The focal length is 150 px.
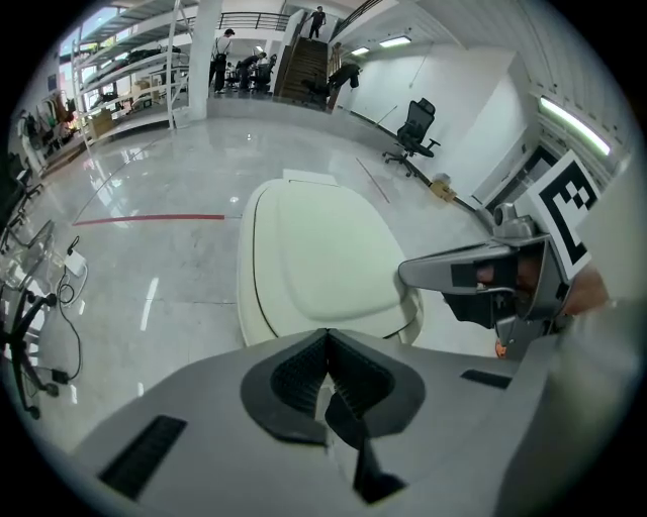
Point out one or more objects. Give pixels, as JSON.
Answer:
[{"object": "glossy floor", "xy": [153, 213]}, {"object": "cream trash bin", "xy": [251, 324]}]

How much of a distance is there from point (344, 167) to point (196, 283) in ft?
4.74

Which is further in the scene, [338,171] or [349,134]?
[349,134]

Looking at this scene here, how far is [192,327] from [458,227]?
8.351 ft

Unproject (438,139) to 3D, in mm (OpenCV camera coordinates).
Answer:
(1847, -1902, 1749)

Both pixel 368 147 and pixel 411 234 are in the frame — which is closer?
pixel 411 234

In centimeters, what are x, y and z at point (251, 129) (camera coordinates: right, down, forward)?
(-84.4, -149.3, 137.4)

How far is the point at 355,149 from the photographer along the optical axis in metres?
1.85

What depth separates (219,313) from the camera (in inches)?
16.53

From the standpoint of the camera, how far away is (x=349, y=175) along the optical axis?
48.99 inches

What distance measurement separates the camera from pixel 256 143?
115.4cm

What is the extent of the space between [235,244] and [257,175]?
22.32 inches

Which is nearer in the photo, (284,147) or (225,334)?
(225,334)

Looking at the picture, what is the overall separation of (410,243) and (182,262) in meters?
1.23

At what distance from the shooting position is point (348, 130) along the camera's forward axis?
2.09 metres

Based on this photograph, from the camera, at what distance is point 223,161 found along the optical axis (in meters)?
0.87

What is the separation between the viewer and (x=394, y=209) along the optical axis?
1.14m

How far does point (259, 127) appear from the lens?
147.2cm
